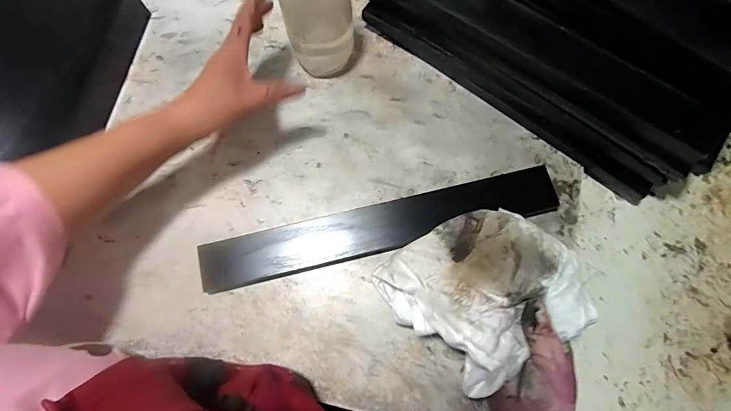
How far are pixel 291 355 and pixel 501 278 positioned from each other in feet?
0.74

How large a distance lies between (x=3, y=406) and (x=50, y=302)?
0.913 feet

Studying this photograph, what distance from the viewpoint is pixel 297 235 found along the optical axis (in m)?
0.43

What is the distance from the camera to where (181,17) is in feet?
1.67

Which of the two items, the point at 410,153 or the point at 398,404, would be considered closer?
the point at 398,404

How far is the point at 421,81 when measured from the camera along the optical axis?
483 millimetres

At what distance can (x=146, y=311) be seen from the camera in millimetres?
420

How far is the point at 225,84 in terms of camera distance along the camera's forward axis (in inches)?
13.69

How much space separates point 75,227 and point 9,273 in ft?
0.17

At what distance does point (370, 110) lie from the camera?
475 mm

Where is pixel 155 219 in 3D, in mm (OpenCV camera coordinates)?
(-238, 16, 444)

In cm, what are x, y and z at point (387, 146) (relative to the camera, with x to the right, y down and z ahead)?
(2.6, -6.9, 46.1)

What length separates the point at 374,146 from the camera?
1.513ft

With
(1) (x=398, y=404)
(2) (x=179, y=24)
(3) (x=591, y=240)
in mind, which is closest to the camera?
(1) (x=398, y=404)

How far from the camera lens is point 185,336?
1.347ft

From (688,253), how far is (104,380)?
1.863 feet

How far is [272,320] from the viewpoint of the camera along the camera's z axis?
41.2cm

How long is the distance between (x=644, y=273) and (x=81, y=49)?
0.70 meters

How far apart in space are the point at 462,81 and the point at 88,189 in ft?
1.33

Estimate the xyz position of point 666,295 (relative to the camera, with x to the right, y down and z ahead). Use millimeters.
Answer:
(336, 101, 436)

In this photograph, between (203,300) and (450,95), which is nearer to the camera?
(203,300)

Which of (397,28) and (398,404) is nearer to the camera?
(398,404)

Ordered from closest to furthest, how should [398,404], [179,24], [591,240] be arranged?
1. [398,404]
2. [591,240]
3. [179,24]
